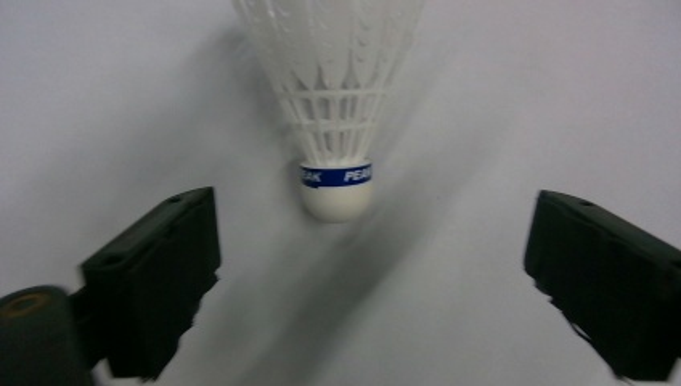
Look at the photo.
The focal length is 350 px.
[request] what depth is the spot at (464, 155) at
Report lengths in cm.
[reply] 14.9 cm
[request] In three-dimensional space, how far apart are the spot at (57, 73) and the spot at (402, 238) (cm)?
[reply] 15.1 cm
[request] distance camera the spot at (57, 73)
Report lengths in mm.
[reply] 133 mm
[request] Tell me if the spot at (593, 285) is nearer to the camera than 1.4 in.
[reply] No
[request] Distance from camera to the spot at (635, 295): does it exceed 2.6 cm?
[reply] Yes
